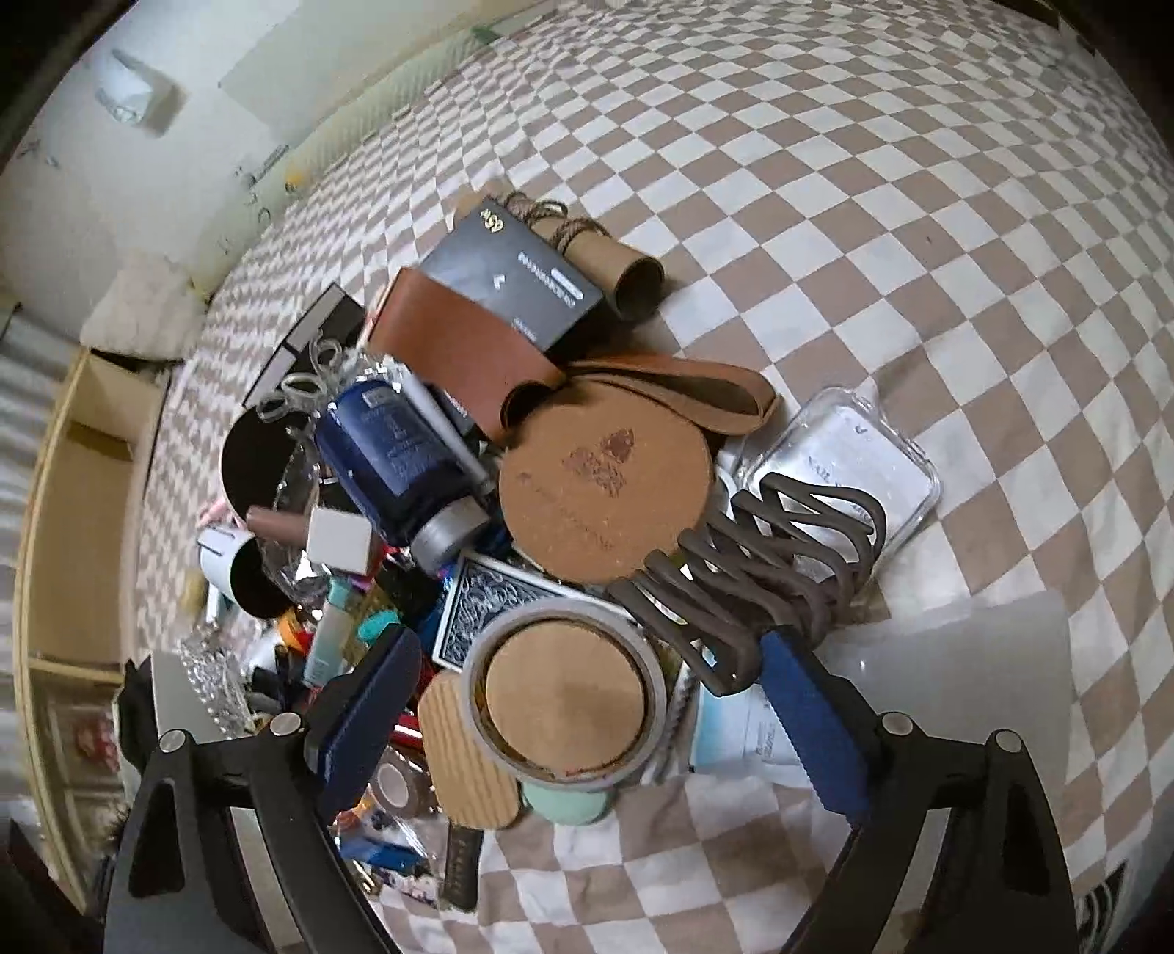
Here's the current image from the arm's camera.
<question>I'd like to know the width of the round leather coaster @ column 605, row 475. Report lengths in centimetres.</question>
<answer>Maybe 8.8 centimetres.</answer>
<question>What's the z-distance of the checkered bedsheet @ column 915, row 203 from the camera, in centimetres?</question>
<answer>About 19.0 centimetres.</answer>
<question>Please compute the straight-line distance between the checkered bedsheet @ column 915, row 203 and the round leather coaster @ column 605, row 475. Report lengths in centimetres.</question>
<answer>Just about 27.9 centimetres.</answer>
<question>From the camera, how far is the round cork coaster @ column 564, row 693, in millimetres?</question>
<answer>Estimated at 174 millimetres.</answer>
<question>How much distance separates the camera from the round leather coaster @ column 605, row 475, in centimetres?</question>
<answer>That's 20.0 centimetres.</answer>
